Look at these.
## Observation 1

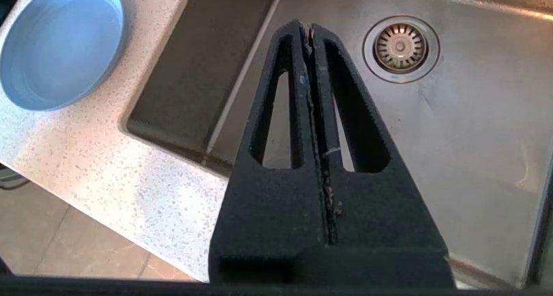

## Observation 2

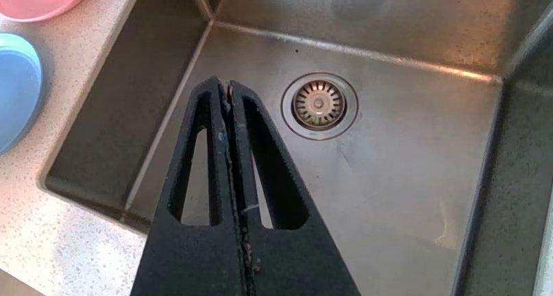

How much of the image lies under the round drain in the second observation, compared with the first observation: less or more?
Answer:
less
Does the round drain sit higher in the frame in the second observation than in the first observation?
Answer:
no
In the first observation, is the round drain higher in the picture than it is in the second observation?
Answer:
yes
